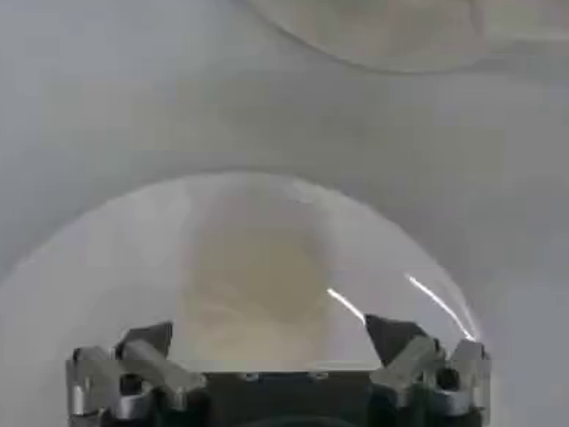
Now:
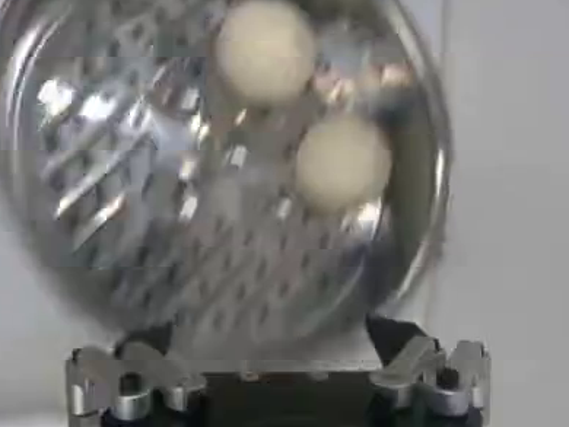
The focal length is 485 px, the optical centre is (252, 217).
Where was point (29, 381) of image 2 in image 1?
[218, 145]
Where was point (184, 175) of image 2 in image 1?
out of view
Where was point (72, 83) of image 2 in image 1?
out of view
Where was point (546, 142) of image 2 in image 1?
out of view
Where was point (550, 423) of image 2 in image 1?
out of view
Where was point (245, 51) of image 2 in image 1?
out of view
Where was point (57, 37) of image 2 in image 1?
out of view
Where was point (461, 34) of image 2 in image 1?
out of view
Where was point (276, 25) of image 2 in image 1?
out of view
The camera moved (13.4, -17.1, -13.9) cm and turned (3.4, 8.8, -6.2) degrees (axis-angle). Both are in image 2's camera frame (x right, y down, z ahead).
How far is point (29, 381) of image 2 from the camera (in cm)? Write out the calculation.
Match in image 1: (218, 145)
Lens distortion: small
Corrected for the turn = (218, 145) rotated by (-3.4, -8.8, 6.2) degrees = (149, 166)
Disparity in y = 166 − 381 = -215 px
Pixels from centre = 166 − 217 = -51 px
Depth = (focal length × move down − pixels from centre × move ahead) ÷ disparity = (485 × (-17.1) − (-51) × (-13.9)) ÷ (-215) = (-8293.5 − 708.9) ÷ (-215) = -9002.4 ÷ (-215) = 41.9 cm
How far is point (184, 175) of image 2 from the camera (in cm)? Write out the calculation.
Match in image 1: out of view, so can't triangulate
Estimated depth ≈ 33.8 cm
